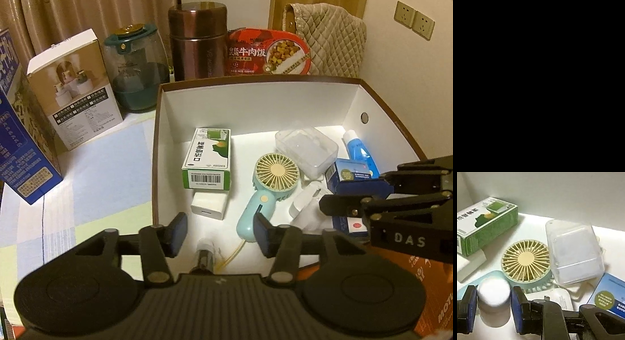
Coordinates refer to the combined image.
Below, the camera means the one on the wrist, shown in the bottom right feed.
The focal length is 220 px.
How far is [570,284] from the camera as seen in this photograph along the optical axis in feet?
0.827

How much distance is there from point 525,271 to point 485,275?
0.053 m

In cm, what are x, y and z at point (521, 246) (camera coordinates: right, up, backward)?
(-2.5, 1.2, -28.5)

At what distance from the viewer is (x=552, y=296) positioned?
24.4 centimetres

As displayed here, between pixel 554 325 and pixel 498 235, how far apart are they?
248mm

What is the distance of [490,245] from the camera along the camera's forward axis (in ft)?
1.071

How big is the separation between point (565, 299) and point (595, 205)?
0.140m

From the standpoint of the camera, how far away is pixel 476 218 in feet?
0.955

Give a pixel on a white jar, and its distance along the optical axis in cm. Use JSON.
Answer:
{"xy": [493, 297], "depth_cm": 13.5}

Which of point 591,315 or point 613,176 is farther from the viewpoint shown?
point 613,176

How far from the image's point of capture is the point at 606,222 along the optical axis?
1.060 feet

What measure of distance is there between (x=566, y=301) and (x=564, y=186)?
0.492ft

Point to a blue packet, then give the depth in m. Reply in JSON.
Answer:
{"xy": [620, 300], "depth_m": 0.224}

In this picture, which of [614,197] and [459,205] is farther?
[459,205]

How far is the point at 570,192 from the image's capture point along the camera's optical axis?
298 mm

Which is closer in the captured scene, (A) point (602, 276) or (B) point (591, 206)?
(A) point (602, 276)

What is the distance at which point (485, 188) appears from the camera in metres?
0.338

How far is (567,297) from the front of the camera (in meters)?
0.245

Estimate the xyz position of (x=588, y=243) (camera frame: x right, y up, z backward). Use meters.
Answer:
(0.058, 0.014, -0.266)
